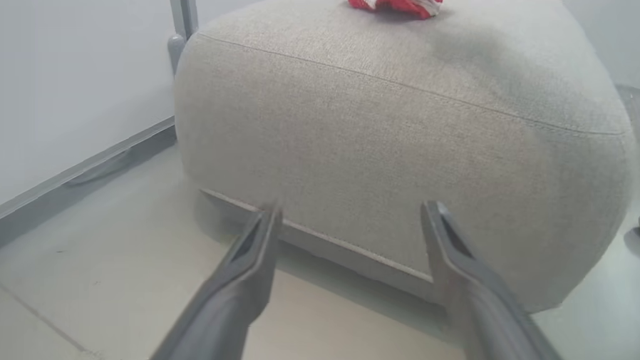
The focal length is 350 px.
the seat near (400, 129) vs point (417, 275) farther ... point (417, 275)
